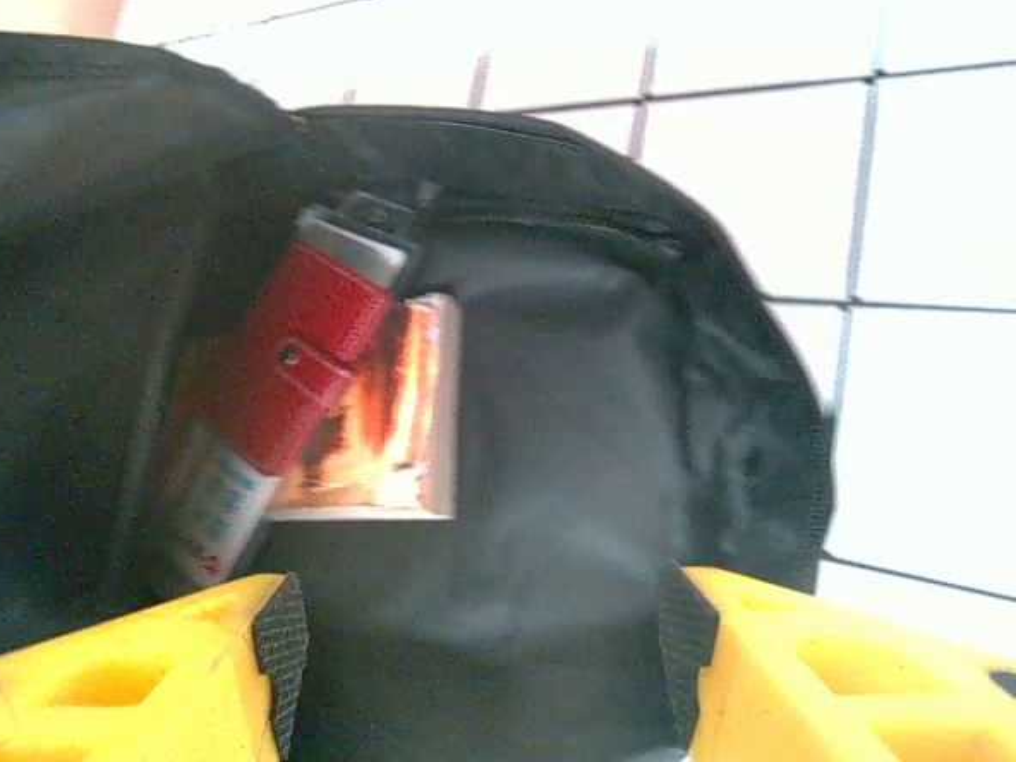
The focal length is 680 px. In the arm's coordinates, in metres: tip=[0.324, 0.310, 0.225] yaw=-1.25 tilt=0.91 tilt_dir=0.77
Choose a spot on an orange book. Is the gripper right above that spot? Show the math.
Orange book: at (395, 411)
Spot straight below the gripper: (743, 590)
Offset right in the picture ≈ -0.118 m
Offset up in the picture ≈ 0.075 m
Picture right, in the arm's axes = (cos(yaw), sin(yaw)) = (cos(-1.25), sin(-1.25)) = (0.315, -0.949)
Picture up, in the arm's axes = (-sin(yaw), cos(yaw)) = (0.949, 0.315)
Move = offset right × picture right + offset up × picture up = -0.118 × (0.315, -0.949) + 0.075 × (0.949, 0.315) = (0.034, 0.136) m
Target = tip + move = (0.324, 0.310) + (0.034, 0.136) = (0.358, 0.446) m
Distance to move = √(0.034² + 0.136²) = 0.140 m
Lined up (within 0.02 m)? 0.140 ≥ 0.02, so no
